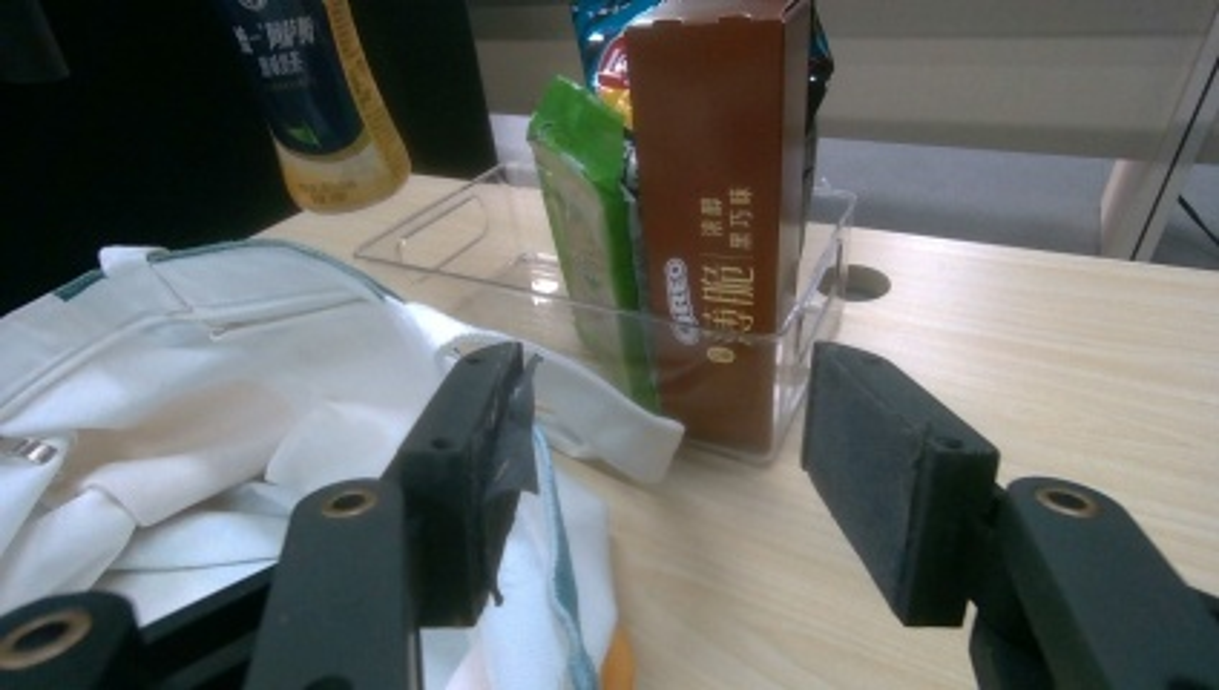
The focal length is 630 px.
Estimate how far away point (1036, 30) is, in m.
1.213
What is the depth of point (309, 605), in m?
0.054
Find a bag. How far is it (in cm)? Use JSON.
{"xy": [222, 375], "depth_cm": 30.1}
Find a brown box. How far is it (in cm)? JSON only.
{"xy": [717, 50], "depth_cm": 20.1}
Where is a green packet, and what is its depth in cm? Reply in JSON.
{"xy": [576, 142], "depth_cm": 27.7}
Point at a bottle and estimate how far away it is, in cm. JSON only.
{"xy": [340, 150], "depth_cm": 29.0}
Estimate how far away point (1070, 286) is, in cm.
39.4
